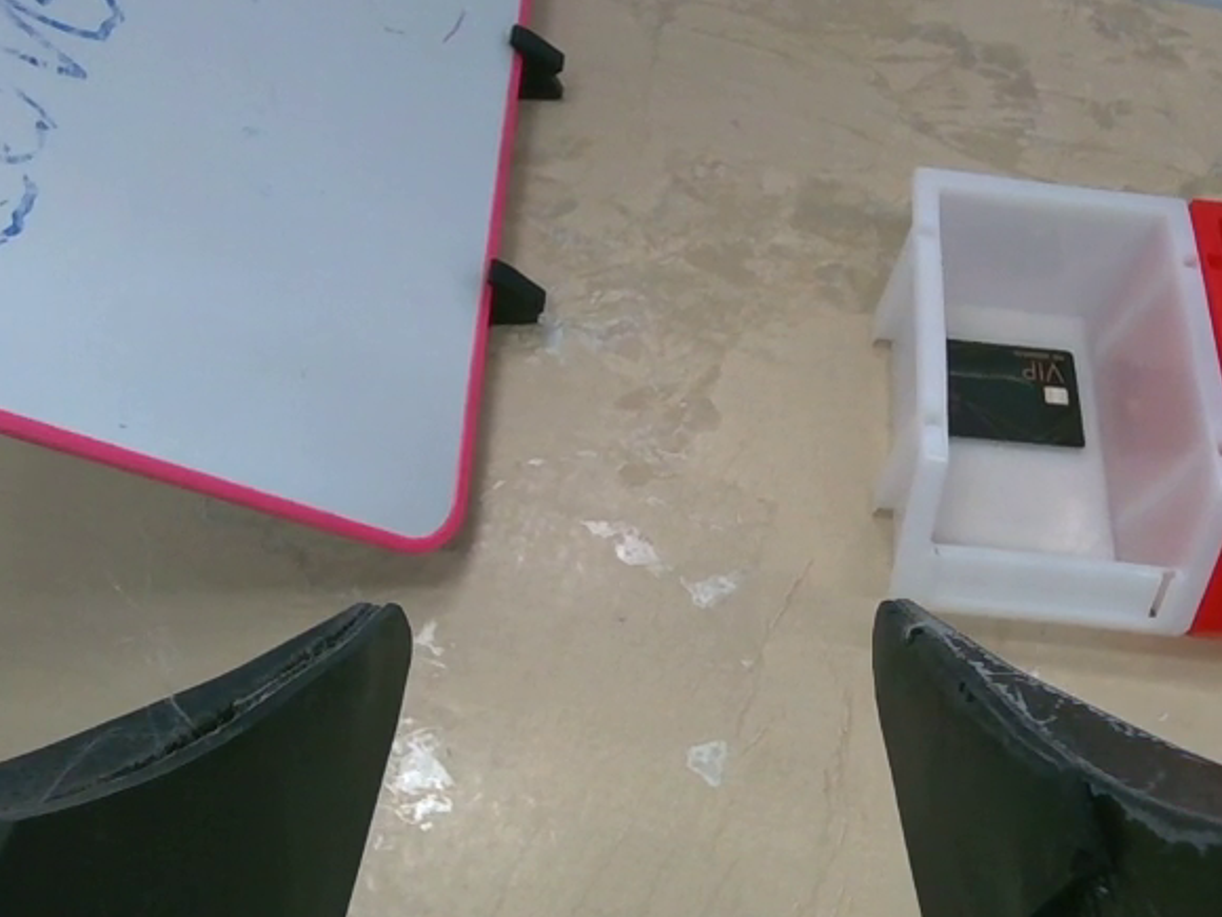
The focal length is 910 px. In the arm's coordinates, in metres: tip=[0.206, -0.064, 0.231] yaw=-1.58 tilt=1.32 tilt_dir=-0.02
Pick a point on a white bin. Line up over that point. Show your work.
White bin: at (1058, 268)
Spot straight below the gripper: (622, 810)
Gap right in the image ≈ 0.196 m
Gap up in the image ≈ 0.237 m
Image right, in the arm's axes = (cos(yaw), sin(yaw)) = (cos(-1.58), sin(-1.58)) = (-0.009, -1.000)
Image up, in the arm's axes = (-sin(yaw), cos(yaw)) = (1.000, -0.009)
Move = gap right × image right + gap up × image up = 0.196 × (-0.009, -1.000) + 0.237 × (1.000, -0.009) = (0.235, -0.198) m
Target = tip + move = (0.206, -0.064) + (0.235, -0.198) = (0.441, -0.262) m
Distance to move = √(0.235² + (-0.198)²) = 0.307 m
Lined up before the move (within 0.02 m)? 0.307 ≥ 0.02, so no
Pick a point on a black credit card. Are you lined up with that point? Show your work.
Black credit card: at (1014, 384)
Spot straight below the gripper: (622, 810)
Gap right in the image ≈ 0.179 m
Gap up in the image ≈ 0.193 m
Image right, in the arm's axes = (cos(yaw), sin(yaw)) = (cos(-1.58), sin(-1.58)) = (-0.009, -1.000)
Image up, in the arm's axes = (-sin(yaw), cos(yaw)) = (1.000, -0.009)
Move = gap right × image right + gap up × image up = 0.179 × (-0.009, -1.000) + 0.193 × (1.000, -0.009) = (0.191, -0.181) m
Target = tip + move = (0.206, -0.064) + (0.191, -0.181) = (0.397, -0.245) m
Distance to move = √(0.191² + (-0.181)²) = 0.263 m
Lined up (within 0.02 m)? 0.263 ≥ 0.02, so no
